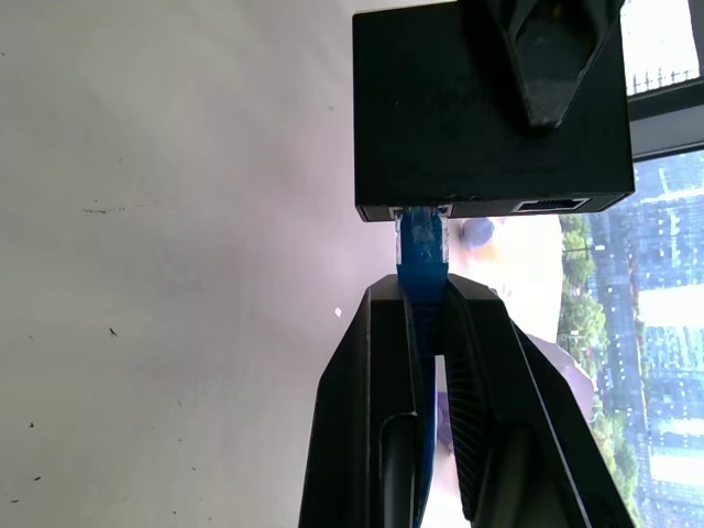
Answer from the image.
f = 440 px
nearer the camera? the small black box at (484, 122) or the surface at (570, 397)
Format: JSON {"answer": "surface at (570, 397)"}
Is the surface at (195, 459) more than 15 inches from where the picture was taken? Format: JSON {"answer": false}
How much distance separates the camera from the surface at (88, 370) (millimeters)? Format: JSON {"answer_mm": 139}
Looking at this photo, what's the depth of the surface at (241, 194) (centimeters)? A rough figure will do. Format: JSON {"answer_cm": 20}
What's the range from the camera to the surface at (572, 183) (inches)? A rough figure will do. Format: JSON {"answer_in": 3}
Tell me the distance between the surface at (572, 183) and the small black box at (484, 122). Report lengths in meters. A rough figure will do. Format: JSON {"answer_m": 0.02}
